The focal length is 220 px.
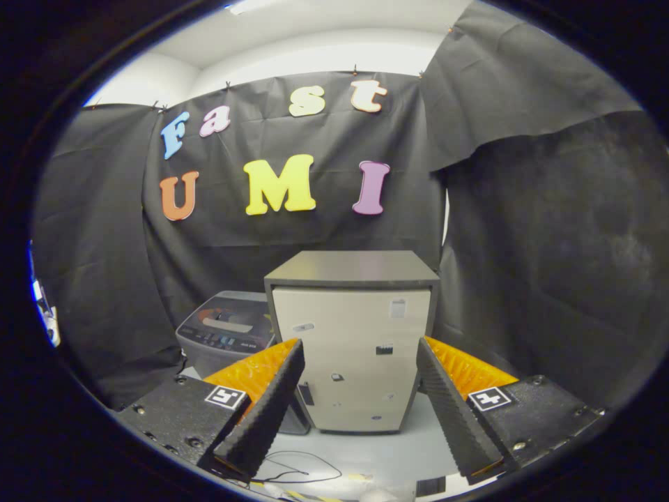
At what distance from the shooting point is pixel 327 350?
47.8cm

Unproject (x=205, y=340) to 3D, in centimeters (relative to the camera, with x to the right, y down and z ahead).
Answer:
(-43.9, 32.8, 58.8)

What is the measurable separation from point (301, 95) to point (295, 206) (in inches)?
24.33

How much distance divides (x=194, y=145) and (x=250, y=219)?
1.968ft

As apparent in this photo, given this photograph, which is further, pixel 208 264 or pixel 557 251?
pixel 208 264

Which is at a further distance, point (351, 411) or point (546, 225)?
point (351, 411)

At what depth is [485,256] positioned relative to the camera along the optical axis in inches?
25.77

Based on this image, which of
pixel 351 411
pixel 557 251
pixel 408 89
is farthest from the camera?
pixel 408 89

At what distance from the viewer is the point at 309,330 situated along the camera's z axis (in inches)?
18.52

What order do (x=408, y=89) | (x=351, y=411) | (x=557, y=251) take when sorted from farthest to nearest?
(x=408, y=89)
(x=351, y=411)
(x=557, y=251)

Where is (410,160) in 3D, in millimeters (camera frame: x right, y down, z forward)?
(304, -442, 832)

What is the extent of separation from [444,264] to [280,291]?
2.259 ft

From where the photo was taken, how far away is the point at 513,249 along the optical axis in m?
0.514

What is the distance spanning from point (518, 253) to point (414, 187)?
505 millimetres

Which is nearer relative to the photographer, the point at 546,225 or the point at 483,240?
the point at 546,225

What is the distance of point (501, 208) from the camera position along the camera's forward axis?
1.781 feet

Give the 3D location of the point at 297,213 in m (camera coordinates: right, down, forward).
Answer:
(-0.158, -0.180, 0.918)

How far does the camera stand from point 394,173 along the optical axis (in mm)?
860

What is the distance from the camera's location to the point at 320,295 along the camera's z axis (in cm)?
45.2

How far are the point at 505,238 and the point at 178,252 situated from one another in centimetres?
141.5

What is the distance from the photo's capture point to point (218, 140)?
849 mm

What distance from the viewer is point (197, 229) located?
0.949m

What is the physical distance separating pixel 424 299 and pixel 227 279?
0.909m
